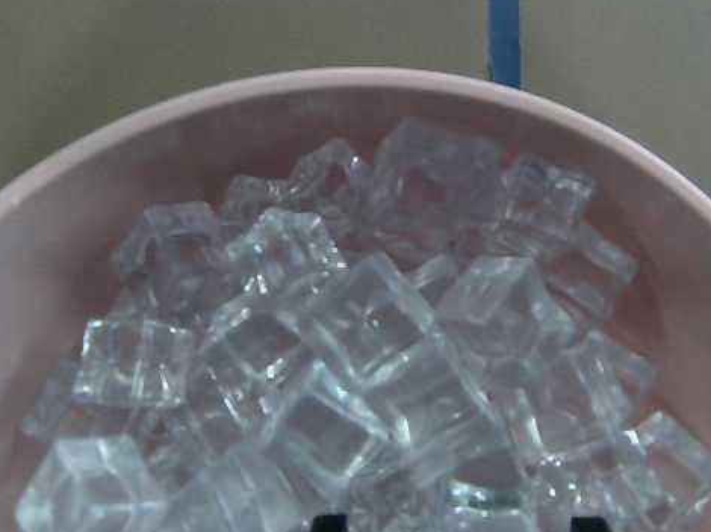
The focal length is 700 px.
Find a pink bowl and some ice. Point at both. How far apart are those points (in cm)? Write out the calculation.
Pink bowl: pixel (9, 289), depth ~ 14.2 cm
Ice: pixel (93, 490), depth ~ 14.7 cm
Difference across the image ~ 4.6 cm
Depth difference = 14.7 - 14.2 = 0.5 cm
Distance = sqrt(difference across the image**2 + depth difference**2) = sqrt(4.6**2 + 0.5**2) = 4.6 cm
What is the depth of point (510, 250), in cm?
16.4
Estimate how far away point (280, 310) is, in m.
0.163
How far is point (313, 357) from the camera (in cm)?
16.4
